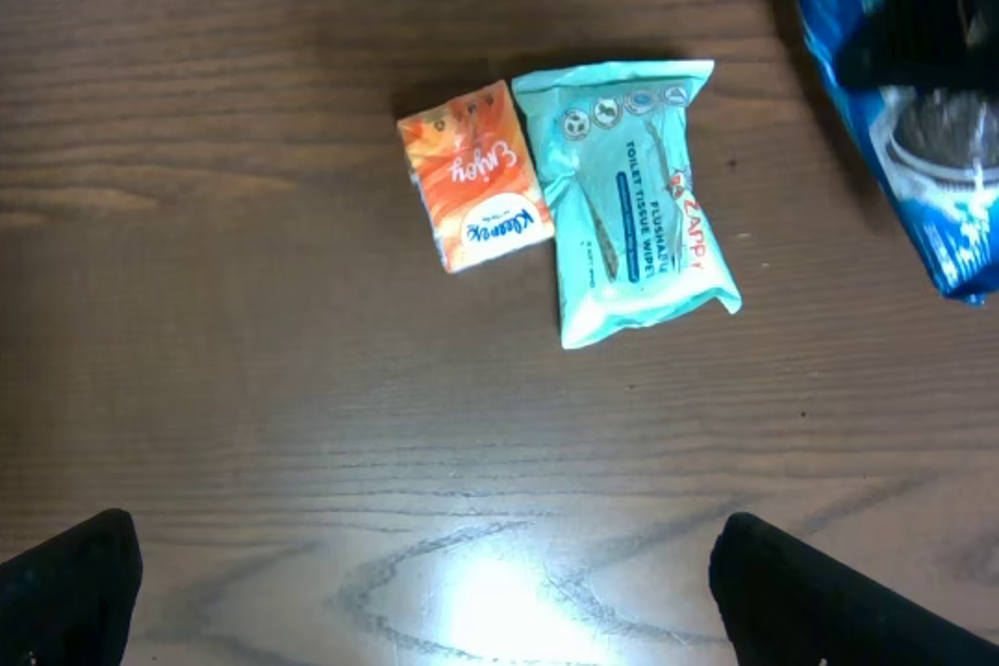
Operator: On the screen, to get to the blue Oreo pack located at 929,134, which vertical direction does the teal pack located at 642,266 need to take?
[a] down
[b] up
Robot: b
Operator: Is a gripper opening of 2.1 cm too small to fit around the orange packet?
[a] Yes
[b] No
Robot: a
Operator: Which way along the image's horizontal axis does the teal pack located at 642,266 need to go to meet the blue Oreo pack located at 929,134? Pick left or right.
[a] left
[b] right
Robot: b
